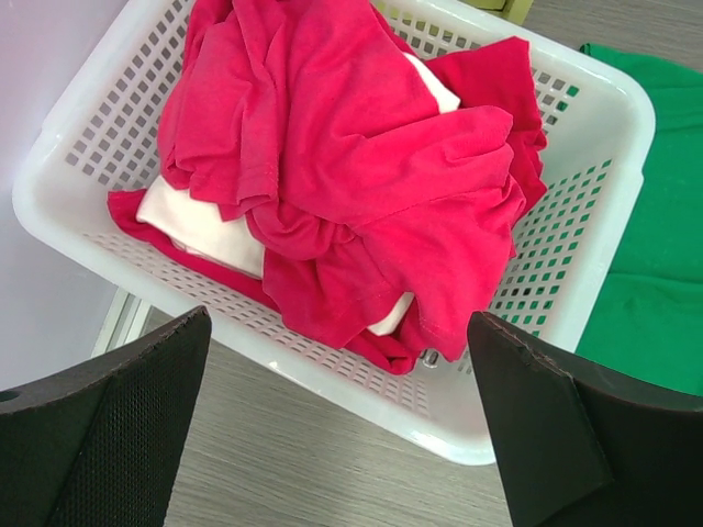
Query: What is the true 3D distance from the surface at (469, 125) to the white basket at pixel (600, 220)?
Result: 0.096 m
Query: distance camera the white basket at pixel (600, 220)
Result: 0.254 m
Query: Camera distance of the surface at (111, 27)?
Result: 0.289 m
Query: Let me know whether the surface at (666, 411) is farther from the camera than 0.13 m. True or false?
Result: false
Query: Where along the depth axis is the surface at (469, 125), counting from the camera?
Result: 0.261 m
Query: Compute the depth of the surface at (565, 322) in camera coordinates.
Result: 0.240 m
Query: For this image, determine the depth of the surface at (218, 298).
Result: 0.282 m
